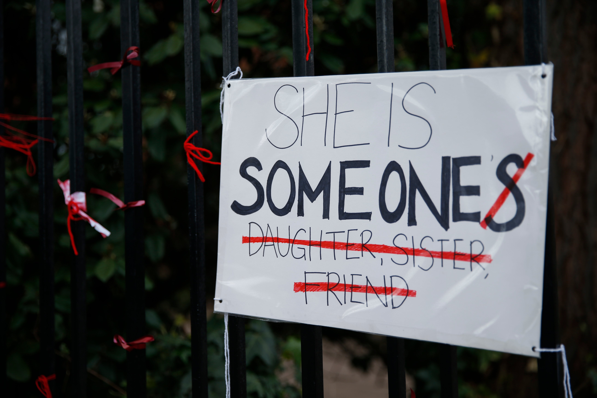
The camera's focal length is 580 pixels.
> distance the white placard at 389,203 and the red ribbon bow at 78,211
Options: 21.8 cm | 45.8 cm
45.8 cm
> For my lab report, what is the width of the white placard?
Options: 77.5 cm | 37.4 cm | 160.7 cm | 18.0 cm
37.4 cm
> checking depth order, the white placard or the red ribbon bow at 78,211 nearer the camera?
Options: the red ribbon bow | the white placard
the white placard
